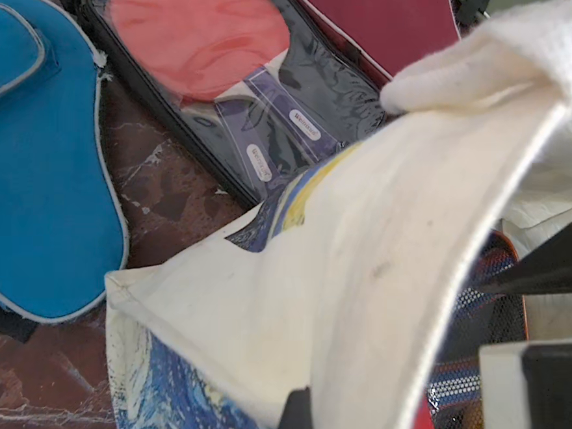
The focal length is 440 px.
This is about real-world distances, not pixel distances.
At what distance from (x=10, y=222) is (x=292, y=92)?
0.239m

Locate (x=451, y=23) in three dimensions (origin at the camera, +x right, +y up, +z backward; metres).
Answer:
(0.176, 0.191, -0.432)

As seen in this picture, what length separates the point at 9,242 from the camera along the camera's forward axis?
0.328 meters

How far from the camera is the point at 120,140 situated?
1.280 feet

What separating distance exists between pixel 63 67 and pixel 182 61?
0.309 ft

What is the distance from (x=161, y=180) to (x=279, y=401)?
0.303 meters

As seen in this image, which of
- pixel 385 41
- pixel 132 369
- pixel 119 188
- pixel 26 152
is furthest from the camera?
pixel 385 41

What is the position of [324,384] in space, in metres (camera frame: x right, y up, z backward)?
(0.008, -0.029, -0.084)

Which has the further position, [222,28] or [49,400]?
[222,28]

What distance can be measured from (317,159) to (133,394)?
211 mm

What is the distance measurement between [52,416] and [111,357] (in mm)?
51

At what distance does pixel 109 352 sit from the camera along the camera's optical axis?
33.4 centimetres

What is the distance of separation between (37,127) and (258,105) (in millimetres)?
173

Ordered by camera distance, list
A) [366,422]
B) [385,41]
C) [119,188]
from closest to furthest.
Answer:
[366,422]
[119,188]
[385,41]

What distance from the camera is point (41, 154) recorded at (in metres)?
0.341

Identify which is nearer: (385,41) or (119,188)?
(119,188)

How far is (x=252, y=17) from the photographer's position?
416 millimetres

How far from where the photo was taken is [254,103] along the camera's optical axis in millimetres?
389

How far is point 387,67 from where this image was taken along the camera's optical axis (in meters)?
0.419

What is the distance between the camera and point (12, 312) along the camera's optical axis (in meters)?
0.336

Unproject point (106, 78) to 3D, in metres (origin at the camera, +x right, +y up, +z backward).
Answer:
(-0.151, 0.110, -0.377)

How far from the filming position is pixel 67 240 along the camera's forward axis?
0.331m

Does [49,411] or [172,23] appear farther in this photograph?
[172,23]
